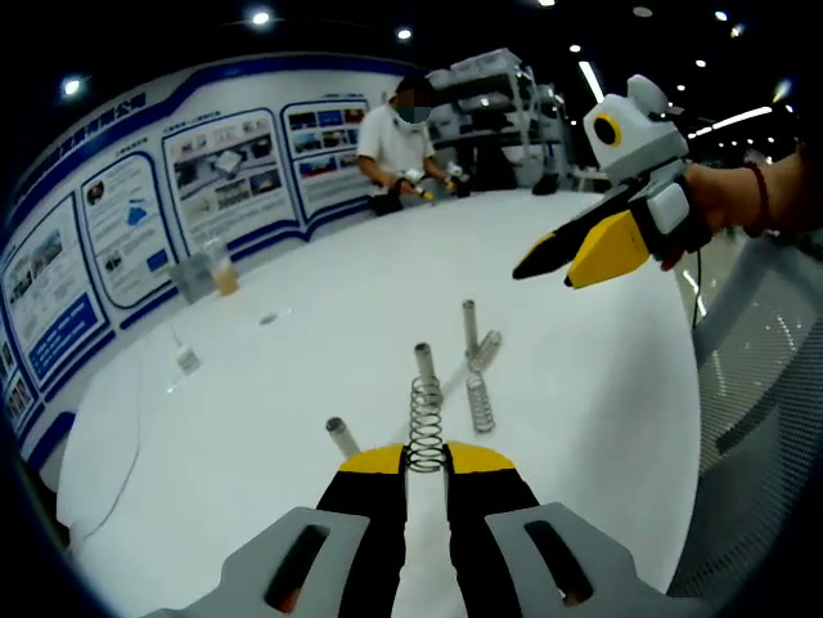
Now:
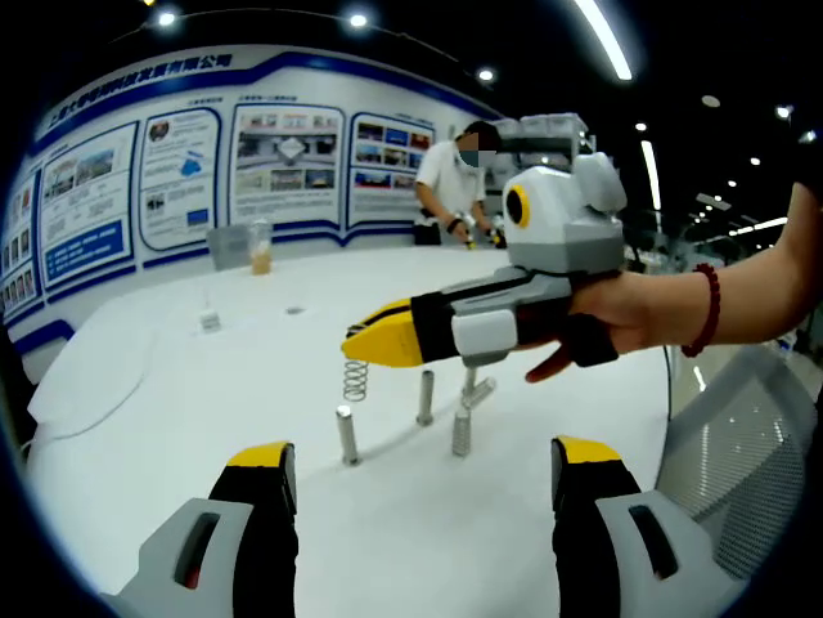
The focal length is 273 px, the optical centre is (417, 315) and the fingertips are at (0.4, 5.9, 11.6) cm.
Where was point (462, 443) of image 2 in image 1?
[482, 416]
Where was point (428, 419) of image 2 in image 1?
[438, 398]
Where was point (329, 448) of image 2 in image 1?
[333, 462]
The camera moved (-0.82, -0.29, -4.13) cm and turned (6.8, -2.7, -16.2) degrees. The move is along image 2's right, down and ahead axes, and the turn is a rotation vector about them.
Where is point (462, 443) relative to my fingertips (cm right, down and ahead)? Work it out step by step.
Match in image 1: (482, 416)
Lens distortion: too large to triangulate
Estimated depth ~ 22.2 cm
Right of the camera ~ 3.9 cm
Down from the camera ~ 11.4 cm
From the fingertips = (right, down, depth) - fingertips = (3.9, 11.4, 22.2) - (0.4, 5.9, 11.6) = (3.5, 5.5, 10.6) cm
Between the fingers? no
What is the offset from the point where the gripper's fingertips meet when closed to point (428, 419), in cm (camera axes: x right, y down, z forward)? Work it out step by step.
Match in image 1: (438, 398)
Lens distortion: too large to triangulate
Estimated depth ~ 25.0 cm
Right of the camera ~ 1.1 cm
Down from the camera ~ 10.0 cm
From the fingertips = (right, down, depth) - fingertips = (1.1, 10.0, 25.0) - (0.4, 5.9, 11.6) = (0.7, 4.1, 13.4) cm
Between the fingers? no
